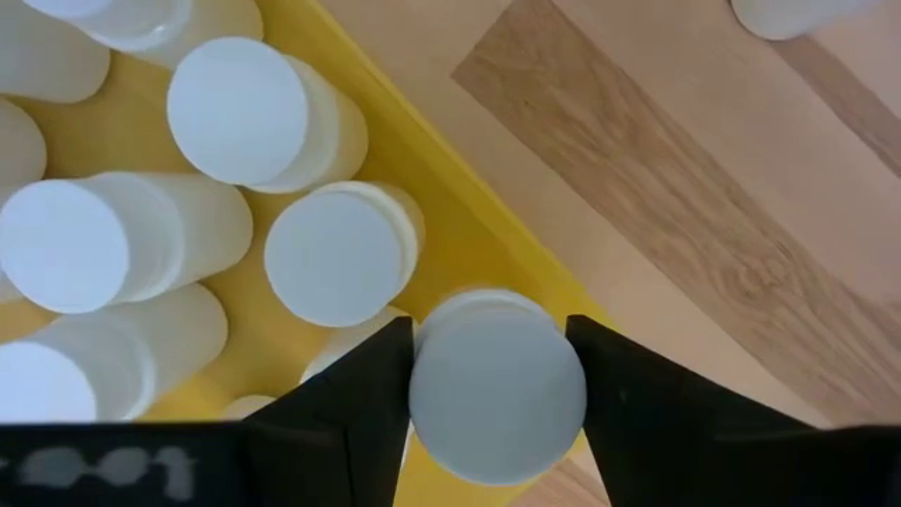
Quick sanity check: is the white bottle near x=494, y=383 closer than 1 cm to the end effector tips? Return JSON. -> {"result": false}
